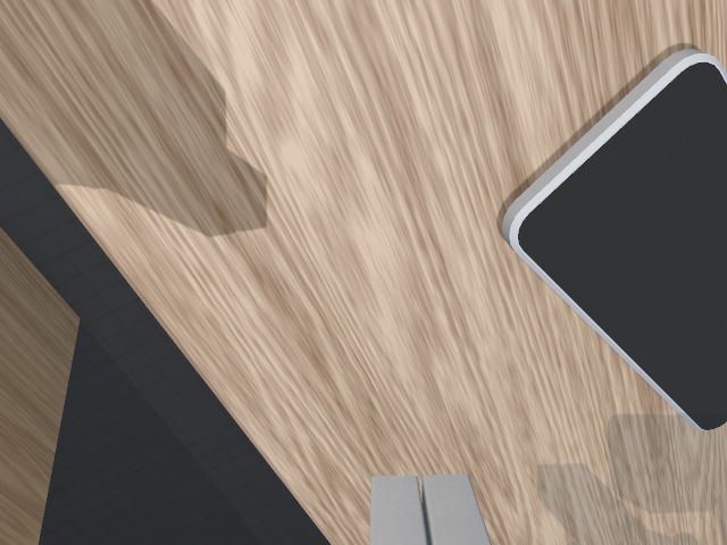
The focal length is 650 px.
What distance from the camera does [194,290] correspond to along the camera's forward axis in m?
0.181

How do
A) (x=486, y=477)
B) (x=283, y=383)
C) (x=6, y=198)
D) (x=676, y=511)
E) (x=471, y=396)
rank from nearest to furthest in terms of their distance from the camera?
(x=283, y=383)
(x=471, y=396)
(x=486, y=477)
(x=676, y=511)
(x=6, y=198)

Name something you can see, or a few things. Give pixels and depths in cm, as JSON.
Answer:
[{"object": "phone", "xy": [645, 232], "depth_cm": 20.1}]

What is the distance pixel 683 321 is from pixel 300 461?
14.4 centimetres

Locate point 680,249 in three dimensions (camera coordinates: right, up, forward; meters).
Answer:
(0.103, 0.008, 0.209)

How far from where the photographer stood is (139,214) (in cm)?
16.5

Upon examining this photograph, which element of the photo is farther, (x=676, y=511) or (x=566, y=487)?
(x=676, y=511)

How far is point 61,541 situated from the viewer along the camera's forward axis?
118.6 centimetres

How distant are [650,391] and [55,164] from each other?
0.742ft

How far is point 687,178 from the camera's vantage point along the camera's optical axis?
7.66 inches

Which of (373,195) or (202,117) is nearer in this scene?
(202,117)

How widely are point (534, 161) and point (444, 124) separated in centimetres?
3.2

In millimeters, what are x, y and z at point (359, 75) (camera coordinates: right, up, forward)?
(-1, 49, 161)

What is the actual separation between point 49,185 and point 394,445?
2.512 feet

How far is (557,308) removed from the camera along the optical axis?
0.220m

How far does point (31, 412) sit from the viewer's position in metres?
0.732

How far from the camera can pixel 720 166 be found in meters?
0.195

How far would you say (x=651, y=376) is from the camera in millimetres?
239
